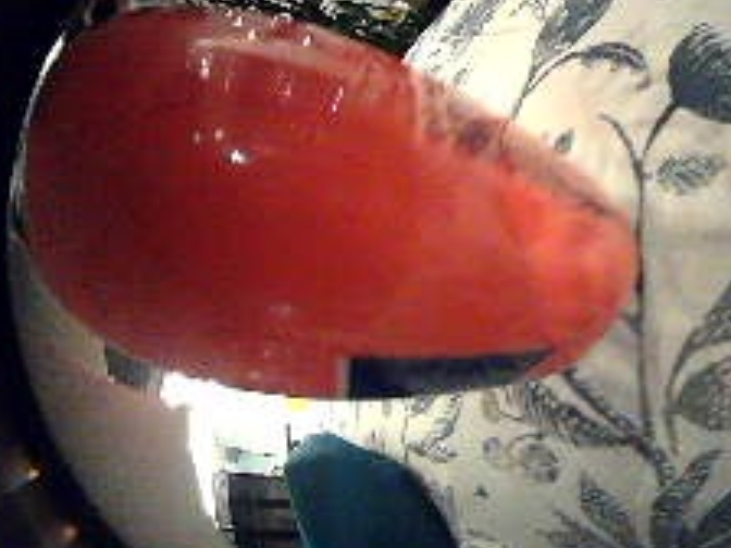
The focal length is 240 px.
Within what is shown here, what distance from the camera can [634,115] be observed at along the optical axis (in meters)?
0.032

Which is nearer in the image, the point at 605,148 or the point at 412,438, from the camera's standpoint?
the point at 605,148

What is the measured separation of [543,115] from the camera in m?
0.066

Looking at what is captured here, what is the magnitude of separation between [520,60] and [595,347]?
13.6cm

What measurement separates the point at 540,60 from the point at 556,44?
1.2 cm

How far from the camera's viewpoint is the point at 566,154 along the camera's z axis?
2.26 inches

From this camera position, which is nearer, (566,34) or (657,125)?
(657,125)

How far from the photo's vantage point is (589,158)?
4.9 cm

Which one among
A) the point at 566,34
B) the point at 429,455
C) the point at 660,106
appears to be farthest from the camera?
the point at 429,455

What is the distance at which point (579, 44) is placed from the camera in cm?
4.5

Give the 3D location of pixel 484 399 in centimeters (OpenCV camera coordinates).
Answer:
(4.5, 5.4, 8.7)

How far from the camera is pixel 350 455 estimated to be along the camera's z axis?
0.163 m

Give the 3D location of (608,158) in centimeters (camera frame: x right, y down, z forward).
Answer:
(6.9, -3.4, 4.3)

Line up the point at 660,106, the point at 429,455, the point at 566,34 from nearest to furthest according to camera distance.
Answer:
the point at 660,106
the point at 566,34
the point at 429,455

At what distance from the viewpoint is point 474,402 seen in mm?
92

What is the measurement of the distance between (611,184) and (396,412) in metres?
0.180

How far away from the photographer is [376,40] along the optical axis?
0.993 metres

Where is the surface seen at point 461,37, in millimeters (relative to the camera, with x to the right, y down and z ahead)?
(62, -197, 136)

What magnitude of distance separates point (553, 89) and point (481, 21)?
12.9 centimetres

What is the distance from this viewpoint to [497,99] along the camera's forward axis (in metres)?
0.093

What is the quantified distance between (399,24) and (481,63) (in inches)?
55.10

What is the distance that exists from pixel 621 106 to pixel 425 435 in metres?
0.178

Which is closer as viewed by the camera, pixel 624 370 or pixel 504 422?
pixel 624 370
